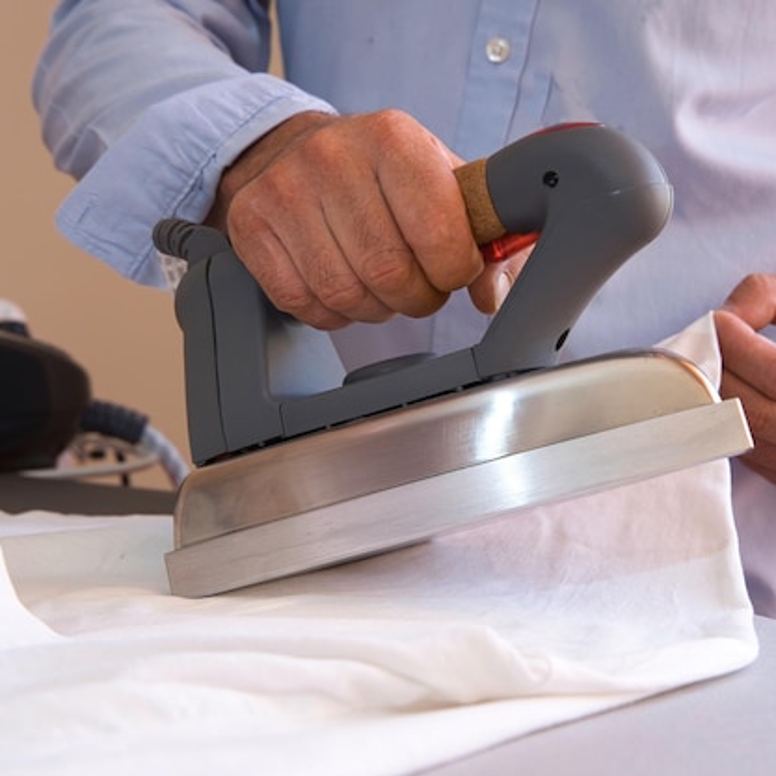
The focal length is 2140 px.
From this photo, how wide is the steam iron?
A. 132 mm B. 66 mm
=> A. 132 mm
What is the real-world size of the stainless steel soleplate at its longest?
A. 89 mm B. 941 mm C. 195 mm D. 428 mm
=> C. 195 mm
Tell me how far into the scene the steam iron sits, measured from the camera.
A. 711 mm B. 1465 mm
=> A. 711 mm
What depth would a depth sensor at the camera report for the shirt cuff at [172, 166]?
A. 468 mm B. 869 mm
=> B. 869 mm
